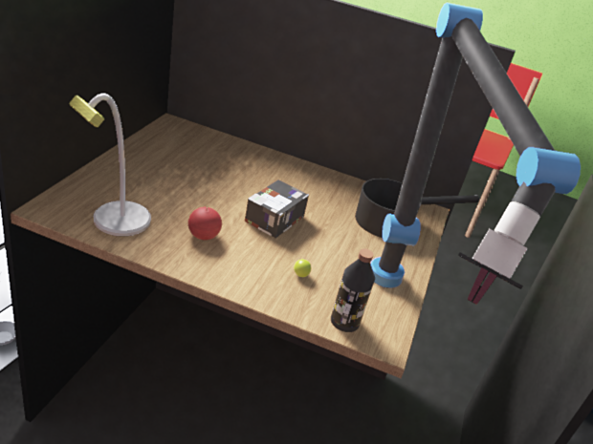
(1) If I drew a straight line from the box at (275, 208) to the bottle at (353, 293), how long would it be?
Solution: About 0.38 metres.
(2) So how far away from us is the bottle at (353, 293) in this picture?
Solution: About 1.24 metres.
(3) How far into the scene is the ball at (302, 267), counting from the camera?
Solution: About 1.41 metres.
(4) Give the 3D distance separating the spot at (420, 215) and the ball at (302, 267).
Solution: About 0.53 metres.
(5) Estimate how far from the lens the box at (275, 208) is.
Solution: About 1.52 metres.
